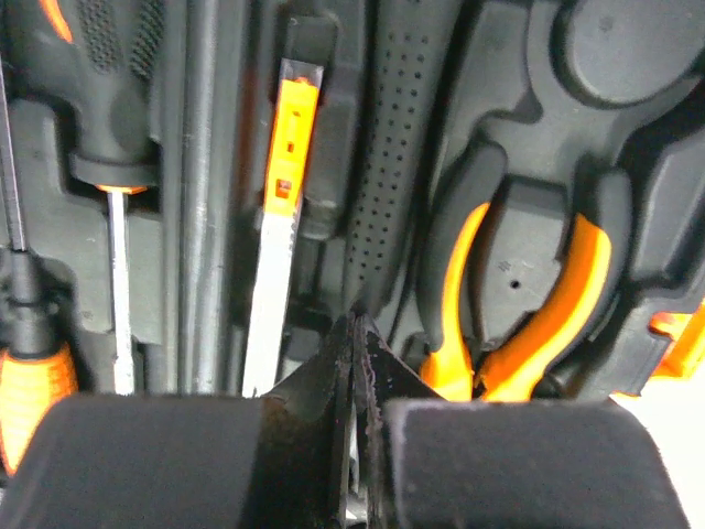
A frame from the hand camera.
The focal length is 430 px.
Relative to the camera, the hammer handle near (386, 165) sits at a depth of 4.8 in.
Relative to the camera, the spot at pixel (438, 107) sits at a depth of 4.8 in.
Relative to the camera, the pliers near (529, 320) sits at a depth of 5.9 in.
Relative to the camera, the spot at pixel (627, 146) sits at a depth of 5.0 in.
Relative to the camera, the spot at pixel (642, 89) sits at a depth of 4.5 in.
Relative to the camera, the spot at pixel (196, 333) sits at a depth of 5.7 in.
